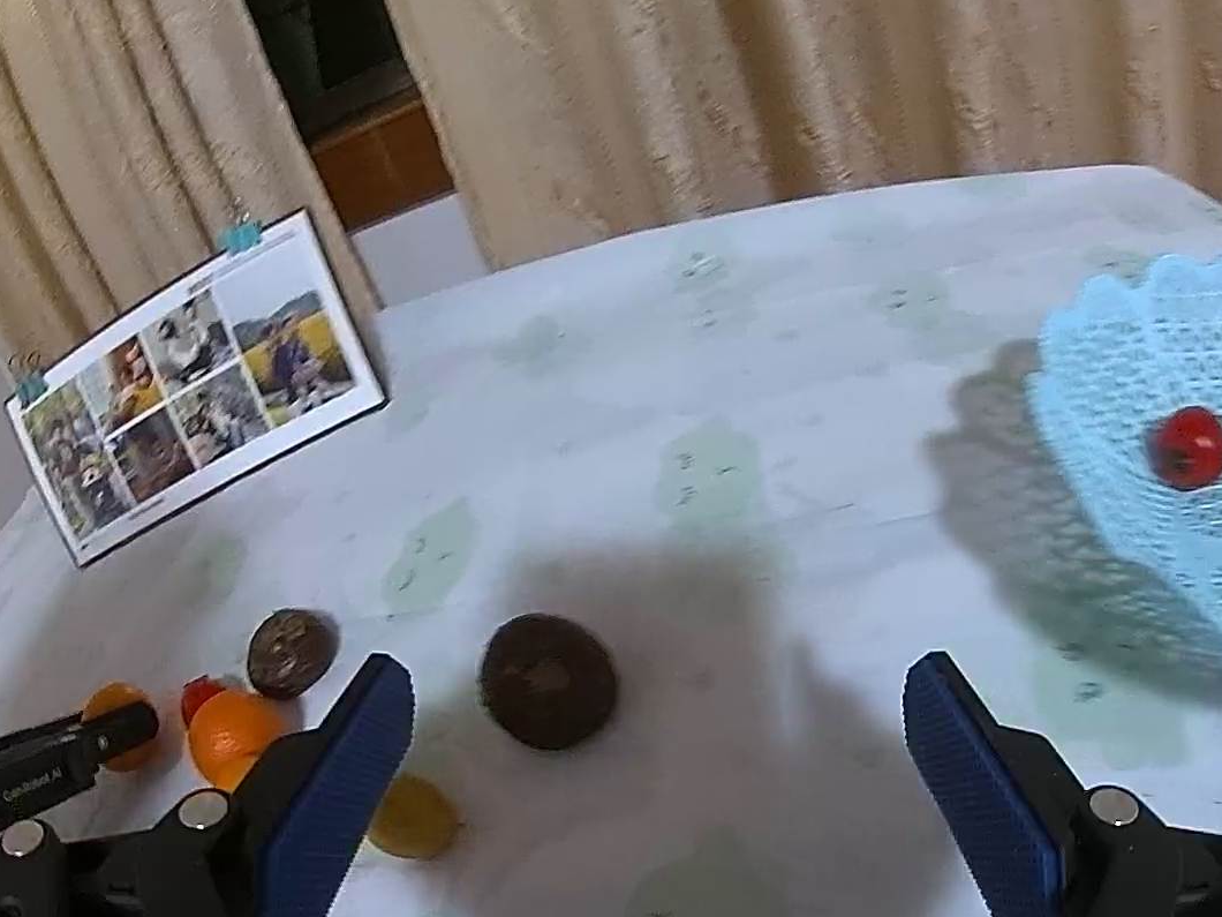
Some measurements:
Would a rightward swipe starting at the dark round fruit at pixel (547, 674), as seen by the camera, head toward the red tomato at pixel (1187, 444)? yes
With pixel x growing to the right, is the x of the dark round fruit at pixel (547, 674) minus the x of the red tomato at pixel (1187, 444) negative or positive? negative
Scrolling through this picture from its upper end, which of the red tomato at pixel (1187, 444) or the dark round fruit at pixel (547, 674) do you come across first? the red tomato
